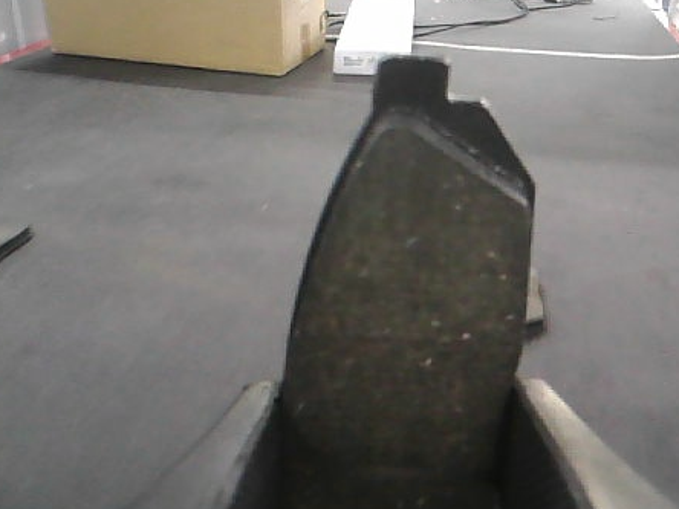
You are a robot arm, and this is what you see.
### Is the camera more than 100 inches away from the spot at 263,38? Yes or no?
No.

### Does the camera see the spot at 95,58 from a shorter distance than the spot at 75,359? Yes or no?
No.

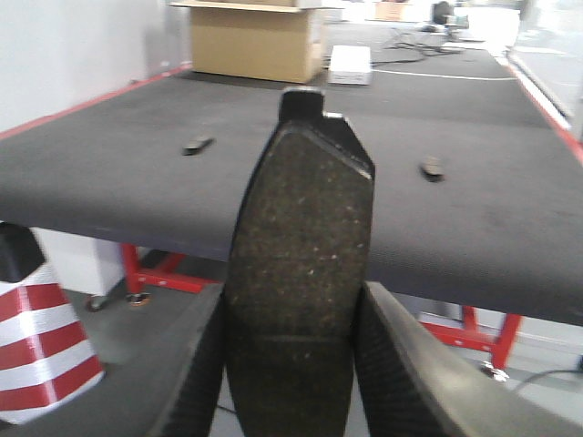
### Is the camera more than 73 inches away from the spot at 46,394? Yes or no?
No.

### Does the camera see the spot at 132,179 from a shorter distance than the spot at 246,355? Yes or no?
No.

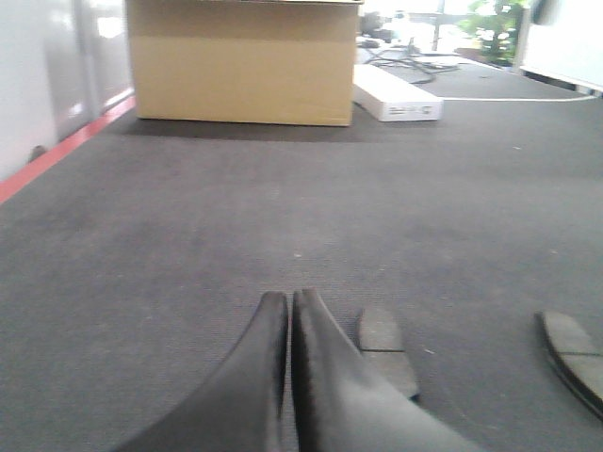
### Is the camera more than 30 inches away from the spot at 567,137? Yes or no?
Yes.

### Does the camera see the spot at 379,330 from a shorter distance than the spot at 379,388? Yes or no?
No.

